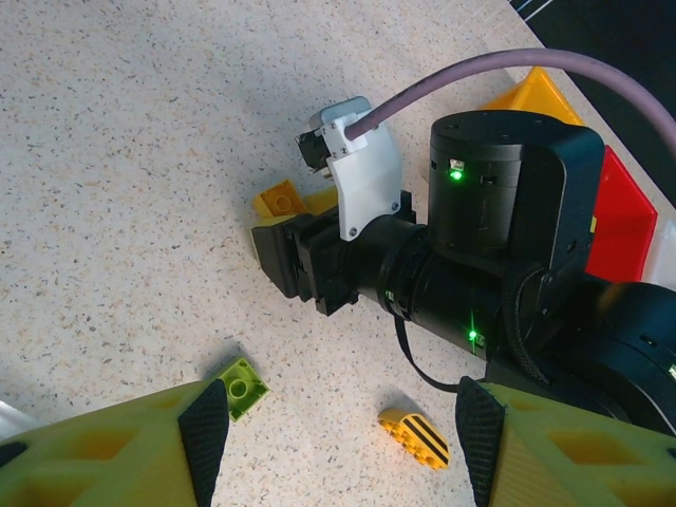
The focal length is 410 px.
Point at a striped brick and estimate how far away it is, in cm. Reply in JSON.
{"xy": [414, 438], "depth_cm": 33.4}
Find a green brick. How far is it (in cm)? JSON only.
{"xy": [241, 386], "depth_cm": 28.7}
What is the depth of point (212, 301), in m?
0.309
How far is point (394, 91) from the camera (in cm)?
44.0
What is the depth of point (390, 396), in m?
0.366
